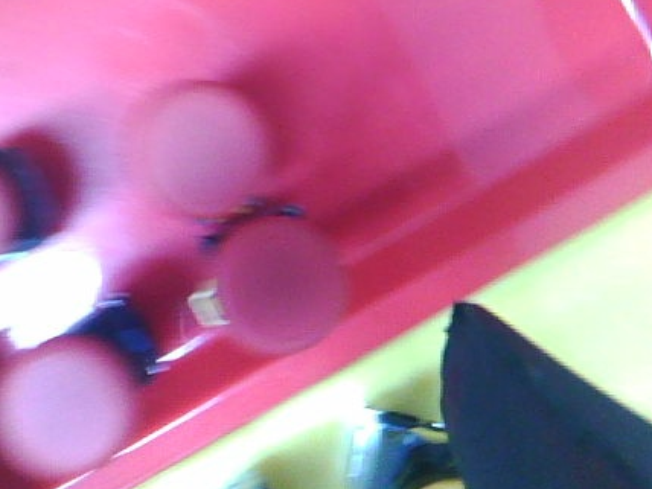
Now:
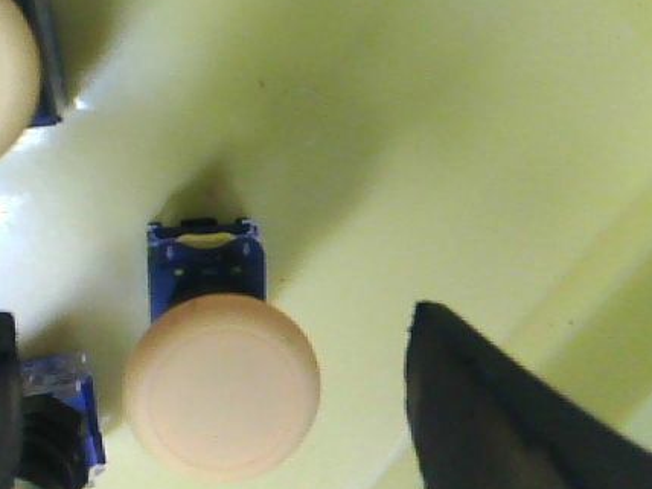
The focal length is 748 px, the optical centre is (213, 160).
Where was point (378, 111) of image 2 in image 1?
out of view
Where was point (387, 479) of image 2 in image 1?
out of view
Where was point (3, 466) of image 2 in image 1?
on the gripper
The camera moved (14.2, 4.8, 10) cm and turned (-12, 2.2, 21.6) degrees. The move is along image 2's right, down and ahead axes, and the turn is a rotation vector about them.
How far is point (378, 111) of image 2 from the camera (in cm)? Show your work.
Match in image 1: out of view, so can't triangulate
Depth: about 21.0 cm
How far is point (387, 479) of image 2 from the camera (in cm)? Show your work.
Match in image 1: out of view, so can't triangulate
Depth: about 23.0 cm
